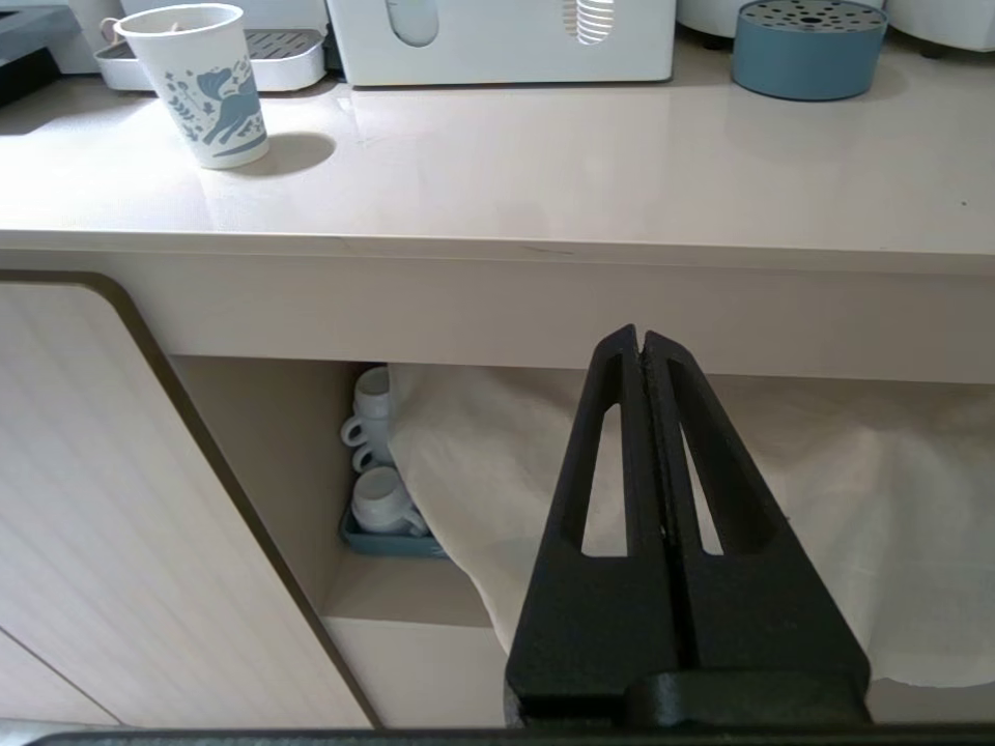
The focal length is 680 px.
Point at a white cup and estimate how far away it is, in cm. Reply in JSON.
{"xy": [386, 511], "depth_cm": 76.6}
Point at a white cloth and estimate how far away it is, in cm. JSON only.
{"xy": [906, 464], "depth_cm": 64.9}
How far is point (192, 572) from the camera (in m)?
0.670
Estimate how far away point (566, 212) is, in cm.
41.1
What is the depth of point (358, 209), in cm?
42.1
